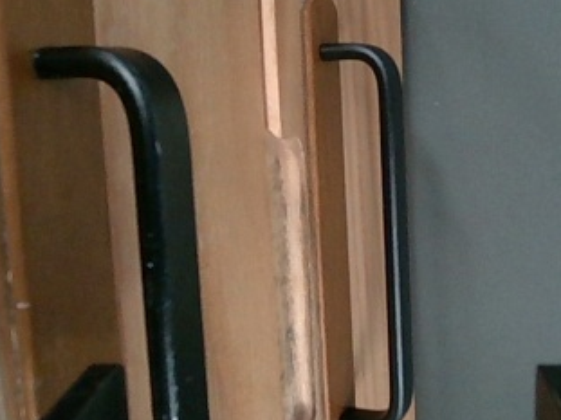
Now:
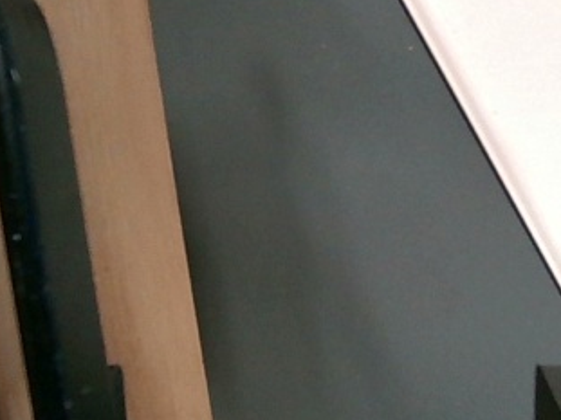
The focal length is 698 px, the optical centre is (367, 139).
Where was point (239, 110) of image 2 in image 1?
[534, 104]
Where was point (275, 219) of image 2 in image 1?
[557, 214]
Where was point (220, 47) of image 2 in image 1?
[523, 39]
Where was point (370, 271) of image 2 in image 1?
out of view
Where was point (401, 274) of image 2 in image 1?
out of view
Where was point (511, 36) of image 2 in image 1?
out of view
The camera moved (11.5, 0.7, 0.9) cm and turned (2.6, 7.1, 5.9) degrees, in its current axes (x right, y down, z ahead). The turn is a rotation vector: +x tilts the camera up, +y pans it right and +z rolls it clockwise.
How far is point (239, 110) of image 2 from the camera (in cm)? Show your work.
In image 1: (534, 104)
Lens distortion: small
With the camera's turn undone = (534, 104) rotated by (-2.6, -7.1, -5.9) degrees = (442, 124)
Shift in x = 442 - 239 = 203 px
Pixels from centre = 442 - 367 = 75 px
Depth = (focal length * move right - pixels from centre * move ahead) / shift = (698 * 11.5 - 75 * 0.9) / 203 = (8027 - 67.5) / 203 = 7959.5 / 203 = 39.2 cm
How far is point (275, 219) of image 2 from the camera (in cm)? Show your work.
In image 1: (557, 214)
Lens distortion: small
With the camera's turn undone = (557, 214) rotated by (-2.6, -7.1, -5.9) degrees = (476, 229)
Shift in x = 476 - 275 = 201 px
Pixels from centre = 476 - 367 = 109 px
Depth = (focal length * move right - pixels from centre * move ahead) / shift = (698 * 11.5 - 109 * 0.9) / 201 = (8027 - 98.1) / 201 = 7928.9 / 201 = 39.4 cm
